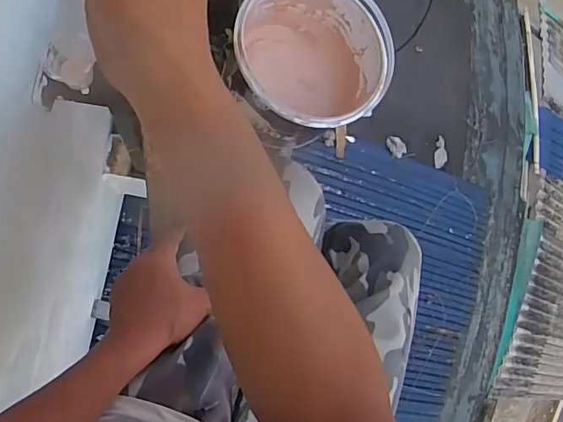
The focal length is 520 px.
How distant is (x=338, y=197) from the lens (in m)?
2.558

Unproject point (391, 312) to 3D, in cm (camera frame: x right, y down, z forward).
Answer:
(13.5, 11.2, 60.0)

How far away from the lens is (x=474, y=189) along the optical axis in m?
2.897

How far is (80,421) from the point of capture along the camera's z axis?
38.7cm

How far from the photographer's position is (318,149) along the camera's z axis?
2649 mm

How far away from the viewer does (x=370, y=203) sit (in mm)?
2663

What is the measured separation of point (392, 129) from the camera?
2803mm

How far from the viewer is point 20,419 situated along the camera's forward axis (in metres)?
0.349

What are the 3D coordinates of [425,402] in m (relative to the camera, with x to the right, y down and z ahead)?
(0.900, 1.022, 2.765)

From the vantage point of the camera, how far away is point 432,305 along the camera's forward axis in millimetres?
2715

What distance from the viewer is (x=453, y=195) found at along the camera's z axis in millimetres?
2844

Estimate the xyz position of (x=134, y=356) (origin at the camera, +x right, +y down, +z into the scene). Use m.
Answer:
(-0.126, 0.129, 0.434)

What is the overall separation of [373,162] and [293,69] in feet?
6.610
